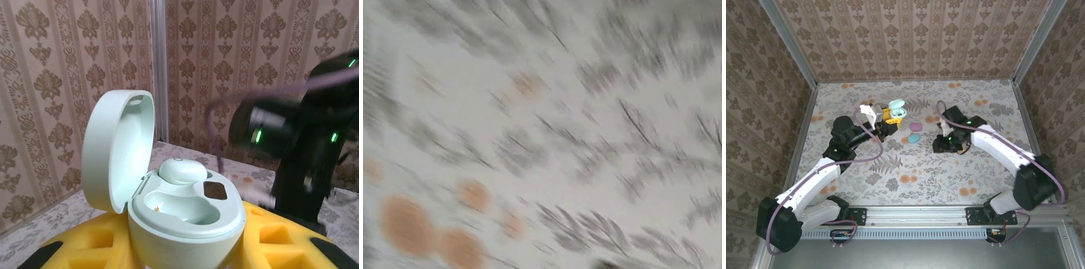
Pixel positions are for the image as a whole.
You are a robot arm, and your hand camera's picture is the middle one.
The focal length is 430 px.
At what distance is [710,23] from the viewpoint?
0.17m

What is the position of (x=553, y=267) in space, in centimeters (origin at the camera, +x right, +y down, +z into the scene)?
(0.6, 7.0, 22.3)

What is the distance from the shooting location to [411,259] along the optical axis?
10.58 inches

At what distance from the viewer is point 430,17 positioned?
0.23 metres

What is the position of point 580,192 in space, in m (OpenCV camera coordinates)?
(0.019, 0.028, 0.208)

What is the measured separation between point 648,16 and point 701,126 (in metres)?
0.05

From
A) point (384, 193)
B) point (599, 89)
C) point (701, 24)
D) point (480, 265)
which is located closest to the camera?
point (701, 24)

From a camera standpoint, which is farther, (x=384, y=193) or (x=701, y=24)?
(x=384, y=193)

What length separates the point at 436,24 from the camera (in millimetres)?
225

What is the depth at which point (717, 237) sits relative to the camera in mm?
182

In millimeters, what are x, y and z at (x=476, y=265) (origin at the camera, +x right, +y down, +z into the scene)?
(-38, 76, 247)

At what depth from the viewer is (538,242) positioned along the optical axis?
0.23 metres

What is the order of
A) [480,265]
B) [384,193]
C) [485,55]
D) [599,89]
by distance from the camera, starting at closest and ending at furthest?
[599,89] → [485,55] → [480,265] → [384,193]

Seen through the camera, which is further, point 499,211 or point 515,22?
point 499,211

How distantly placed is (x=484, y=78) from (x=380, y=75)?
0.225 feet

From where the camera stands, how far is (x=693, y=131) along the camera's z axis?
0.18m

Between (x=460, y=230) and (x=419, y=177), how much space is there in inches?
1.52

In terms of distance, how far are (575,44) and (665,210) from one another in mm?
85

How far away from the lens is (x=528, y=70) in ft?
0.68

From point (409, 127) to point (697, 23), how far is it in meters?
0.16

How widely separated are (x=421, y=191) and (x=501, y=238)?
56 mm

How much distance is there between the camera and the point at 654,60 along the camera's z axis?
0.592 feet

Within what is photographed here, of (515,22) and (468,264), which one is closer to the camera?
(515,22)
